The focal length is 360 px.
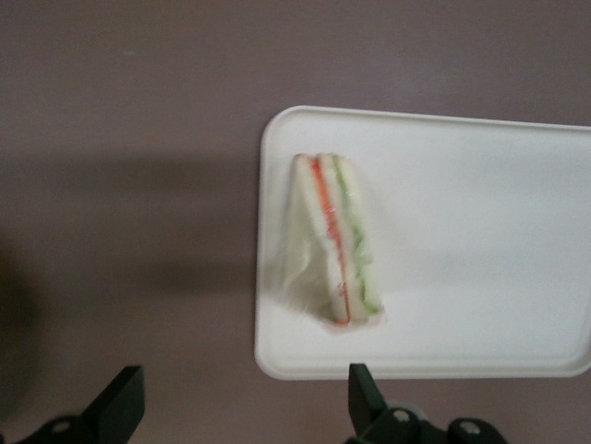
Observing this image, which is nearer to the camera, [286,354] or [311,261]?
[311,261]

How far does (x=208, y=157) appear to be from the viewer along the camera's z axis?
12.54 inches

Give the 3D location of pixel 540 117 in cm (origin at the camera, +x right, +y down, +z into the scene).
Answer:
(22.8, -10.3, 33.5)

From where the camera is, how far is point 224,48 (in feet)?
0.981

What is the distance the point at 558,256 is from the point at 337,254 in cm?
25.7

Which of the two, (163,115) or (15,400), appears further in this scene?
(15,400)

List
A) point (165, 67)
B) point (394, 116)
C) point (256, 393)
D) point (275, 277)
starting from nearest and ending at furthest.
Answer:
point (165, 67), point (394, 116), point (275, 277), point (256, 393)

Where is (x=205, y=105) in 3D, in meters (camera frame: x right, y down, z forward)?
(-0.080, -0.104, 0.308)

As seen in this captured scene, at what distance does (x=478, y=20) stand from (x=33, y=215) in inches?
16.87

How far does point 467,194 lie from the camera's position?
1.134ft

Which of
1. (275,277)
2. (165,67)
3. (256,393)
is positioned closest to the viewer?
(165,67)

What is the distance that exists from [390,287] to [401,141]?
143mm

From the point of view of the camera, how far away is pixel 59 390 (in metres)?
0.358

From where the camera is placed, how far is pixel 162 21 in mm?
291

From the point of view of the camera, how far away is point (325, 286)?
27.9cm

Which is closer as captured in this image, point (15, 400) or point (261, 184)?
point (261, 184)

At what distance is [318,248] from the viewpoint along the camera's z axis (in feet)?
0.994

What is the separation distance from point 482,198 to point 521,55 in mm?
131

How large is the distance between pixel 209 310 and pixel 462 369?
281 millimetres

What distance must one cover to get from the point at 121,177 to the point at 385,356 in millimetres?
315

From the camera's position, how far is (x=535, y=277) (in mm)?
373

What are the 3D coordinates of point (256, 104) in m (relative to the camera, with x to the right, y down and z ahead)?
(-0.036, -0.106, 0.311)

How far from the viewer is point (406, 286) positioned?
0.363m
